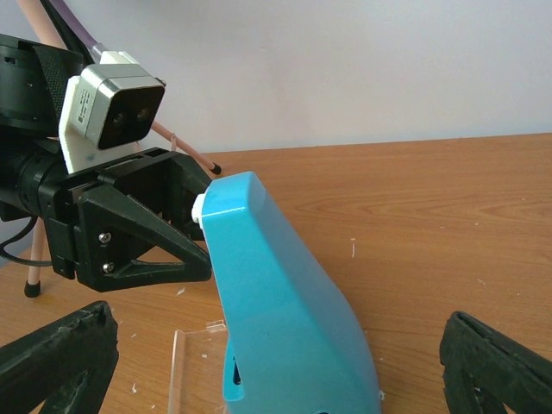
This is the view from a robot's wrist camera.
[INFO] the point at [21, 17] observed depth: 0.695 metres
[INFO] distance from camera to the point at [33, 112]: 0.228 metres
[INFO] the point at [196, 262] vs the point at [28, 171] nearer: the point at [196, 262]
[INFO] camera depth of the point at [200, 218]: 0.166 metres
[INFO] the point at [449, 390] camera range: 0.094 metres
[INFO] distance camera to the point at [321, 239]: 0.431 metres
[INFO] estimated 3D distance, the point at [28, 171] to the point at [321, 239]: 0.312 metres
